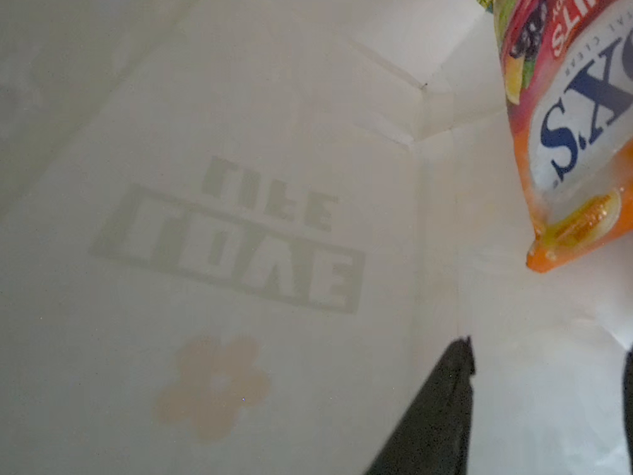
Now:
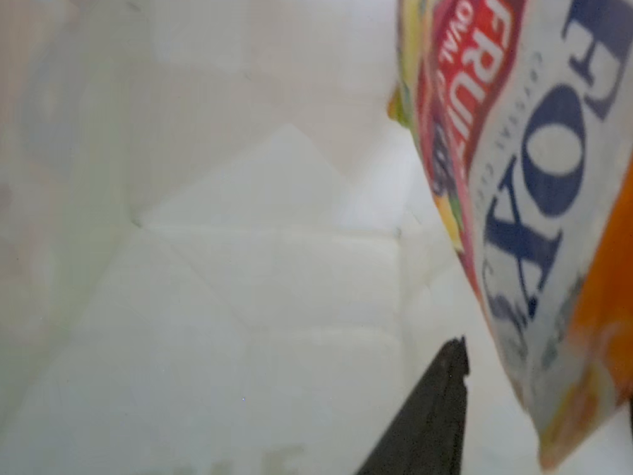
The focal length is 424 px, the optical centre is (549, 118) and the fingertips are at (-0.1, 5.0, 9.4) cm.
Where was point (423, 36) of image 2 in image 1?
out of view
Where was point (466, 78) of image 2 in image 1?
out of view
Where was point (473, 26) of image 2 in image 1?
out of view
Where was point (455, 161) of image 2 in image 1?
[559, 30]
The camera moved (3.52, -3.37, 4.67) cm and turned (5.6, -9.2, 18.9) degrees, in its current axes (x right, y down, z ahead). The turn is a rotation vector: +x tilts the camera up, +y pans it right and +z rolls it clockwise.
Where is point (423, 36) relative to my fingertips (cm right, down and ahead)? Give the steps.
In image 1: out of view, so can't triangulate
Estimated depth ≈ 9.9 cm
Right of the camera = (x − centre x) × depth / focal length = (423 − 549) × 9.9 / 424 = -2.9 cm
Down from the camera = (y − centre y) × depth / focal length = (36 − 118) × 9.9 / 424 = -1.9 cm
From the fingertips = (right, down, depth) − fingertips = (-2.9, -1.9, 9.9) − (-0.1, 5.0, 9.4) = (-2.8, -6.9, 0.5) cm
Would the fingertips close on that exact spot? no
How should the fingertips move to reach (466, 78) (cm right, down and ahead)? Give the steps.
In image 1: out of view, so can't triangulate
Estimated depth ≈ 8.2 cm
Right of the camera = (x − centre x) × depth / focal length = (466 − 549) × 8.2 / 424 = -1.6 cm
Down from the camera = (y − centre y) × depth / focal length = (78 − 118) × 8.2 / 424 = -0.8 cm
From the fingertips = (right, down, depth) − fingertips = (-1.6, -0.8, 8.2) − (-0.1, 5.0, 9.4) = (-1.5, -5.8, -1.2) cm
Would the fingertips close on that exact spot? no
